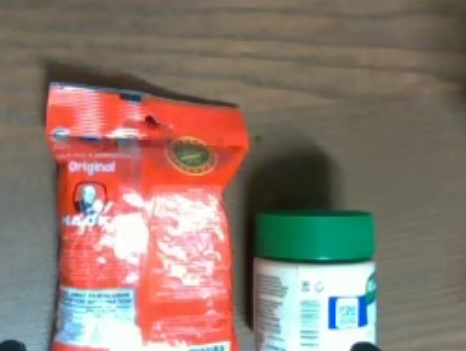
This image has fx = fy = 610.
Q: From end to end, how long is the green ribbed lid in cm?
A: around 6.2 centimetres
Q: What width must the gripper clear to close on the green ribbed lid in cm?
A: around 2.5 centimetres
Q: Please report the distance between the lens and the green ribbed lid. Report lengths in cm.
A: around 31.7 centimetres
